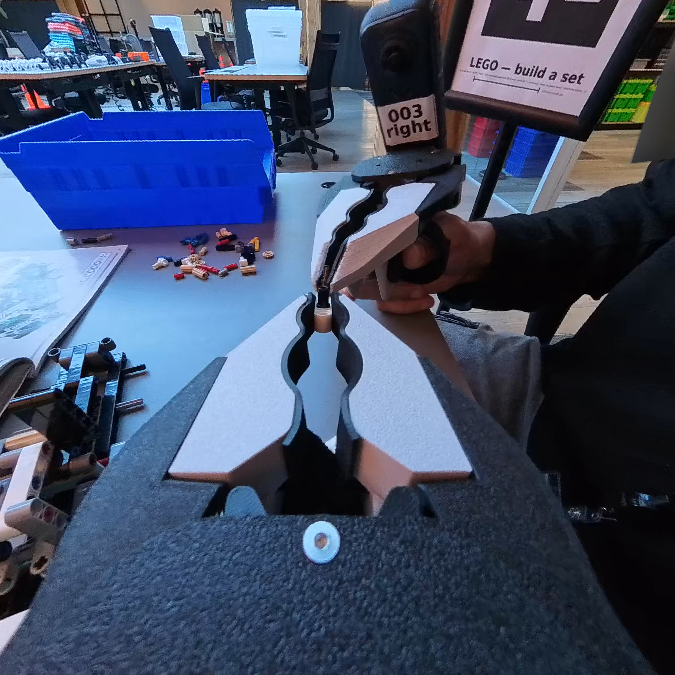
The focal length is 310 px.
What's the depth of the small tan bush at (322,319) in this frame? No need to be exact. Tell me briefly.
The small tan bush at (322,319) lies at roughly 13 cm from the camera.
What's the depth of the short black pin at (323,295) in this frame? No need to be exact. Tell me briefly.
The short black pin at (323,295) lies at roughly 14 cm from the camera.
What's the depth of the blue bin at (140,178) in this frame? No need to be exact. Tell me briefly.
The blue bin at (140,178) lies at roughly 35 cm from the camera.
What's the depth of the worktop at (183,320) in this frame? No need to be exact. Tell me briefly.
The worktop at (183,320) lies at roughly 27 cm from the camera.
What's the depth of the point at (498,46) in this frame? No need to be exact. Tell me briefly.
The point at (498,46) lies at roughly 43 cm from the camera.
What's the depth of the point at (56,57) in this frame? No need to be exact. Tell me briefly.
The point at (56,57) lies at roughly 234 cm from the camera.
